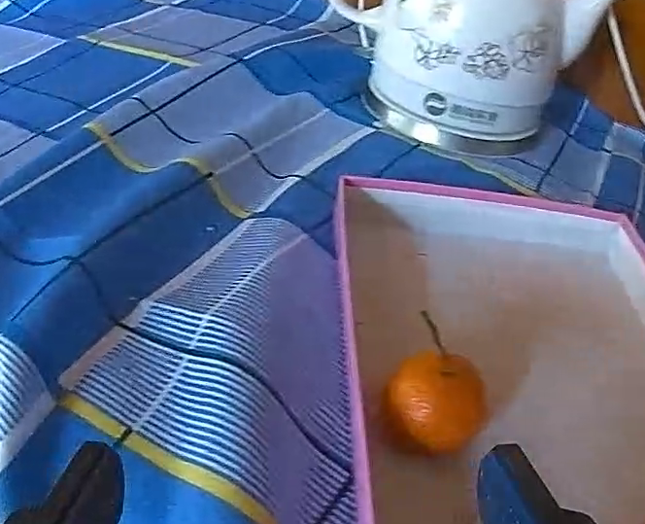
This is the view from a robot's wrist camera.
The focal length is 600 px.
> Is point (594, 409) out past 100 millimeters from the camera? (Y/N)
Y.
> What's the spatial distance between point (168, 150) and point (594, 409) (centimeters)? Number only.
29.6
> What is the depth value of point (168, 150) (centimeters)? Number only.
37.7
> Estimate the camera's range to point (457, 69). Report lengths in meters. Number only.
0.406
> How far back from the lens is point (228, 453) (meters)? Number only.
0.198
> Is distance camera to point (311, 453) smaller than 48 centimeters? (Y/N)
Y.
